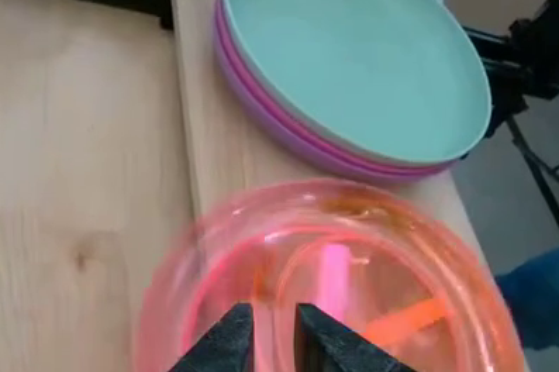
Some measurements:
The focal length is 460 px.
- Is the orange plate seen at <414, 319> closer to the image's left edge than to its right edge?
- No
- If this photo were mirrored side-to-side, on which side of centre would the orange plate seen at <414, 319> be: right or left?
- Left
